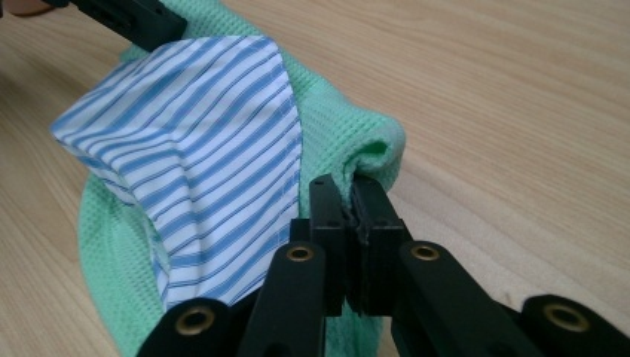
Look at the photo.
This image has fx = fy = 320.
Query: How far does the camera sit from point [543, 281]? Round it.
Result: 13 cm
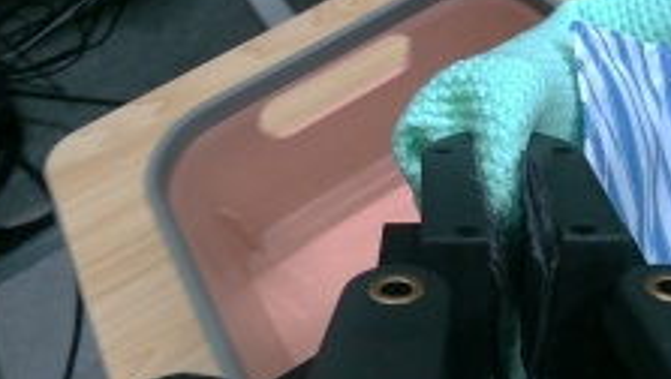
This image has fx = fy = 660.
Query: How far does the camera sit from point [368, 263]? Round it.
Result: 33 cm
